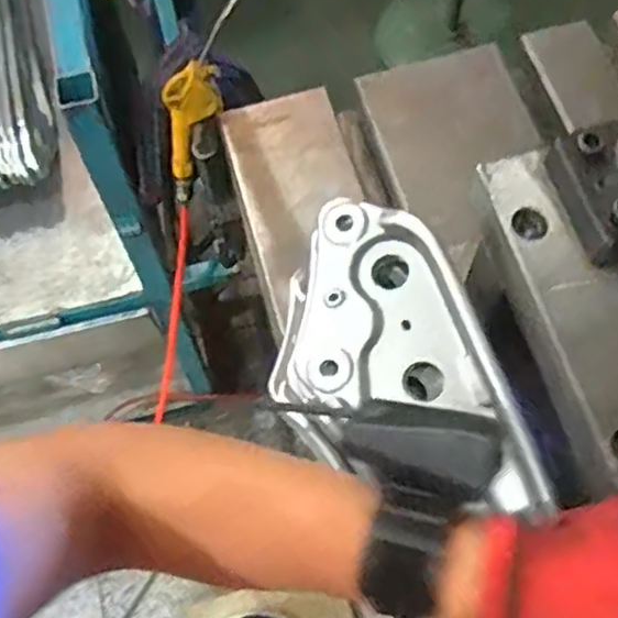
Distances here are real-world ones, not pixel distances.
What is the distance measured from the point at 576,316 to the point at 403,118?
370 millimetres

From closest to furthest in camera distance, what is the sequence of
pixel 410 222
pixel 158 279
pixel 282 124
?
pixel 410 222 < pixel 282 124 < pixel 158 279

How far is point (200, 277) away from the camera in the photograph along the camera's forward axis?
40.21 inches

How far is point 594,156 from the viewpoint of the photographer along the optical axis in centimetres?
40.5

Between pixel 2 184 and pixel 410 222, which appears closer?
pixel 410 222

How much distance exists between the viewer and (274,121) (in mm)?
706

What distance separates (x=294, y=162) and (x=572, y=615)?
19.74 inches

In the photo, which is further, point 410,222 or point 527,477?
point 410,222

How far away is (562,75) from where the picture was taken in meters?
0.77

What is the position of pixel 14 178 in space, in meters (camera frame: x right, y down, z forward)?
(-0.395, -0.175, 0.990)

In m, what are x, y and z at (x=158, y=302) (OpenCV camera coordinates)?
(-0.203, -0.008, 0.996)

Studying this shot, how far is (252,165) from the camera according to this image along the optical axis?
2.300ft

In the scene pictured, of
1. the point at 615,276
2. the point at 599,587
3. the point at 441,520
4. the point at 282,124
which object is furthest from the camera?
the point at 282,124

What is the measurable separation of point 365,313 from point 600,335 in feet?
0.46

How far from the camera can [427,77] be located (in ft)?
2.36

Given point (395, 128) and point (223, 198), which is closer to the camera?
point (395, 128)

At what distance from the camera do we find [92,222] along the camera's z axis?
1.03m

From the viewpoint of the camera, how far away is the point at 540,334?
401mm

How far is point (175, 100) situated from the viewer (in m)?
0.70

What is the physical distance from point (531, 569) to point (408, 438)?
72 mm

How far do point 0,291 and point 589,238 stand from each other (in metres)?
0.84

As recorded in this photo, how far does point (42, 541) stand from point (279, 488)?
0.343 feet

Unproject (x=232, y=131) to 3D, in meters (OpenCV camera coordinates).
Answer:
(-0.072, -0.166, 0.703)
